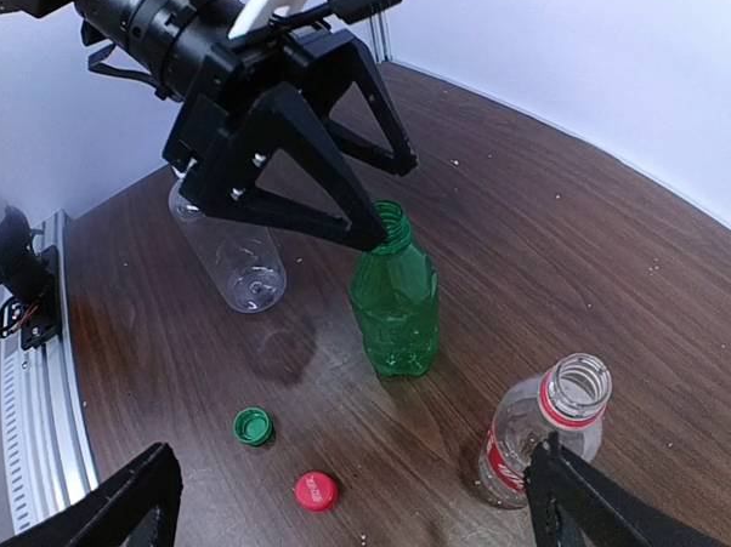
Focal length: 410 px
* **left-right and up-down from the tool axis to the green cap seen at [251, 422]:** left: 8 cm and down: 17 cm
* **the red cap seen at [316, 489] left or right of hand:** left
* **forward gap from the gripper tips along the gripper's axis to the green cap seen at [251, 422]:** 17 cm
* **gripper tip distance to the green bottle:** 16 cm
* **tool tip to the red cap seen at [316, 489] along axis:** 11 cm
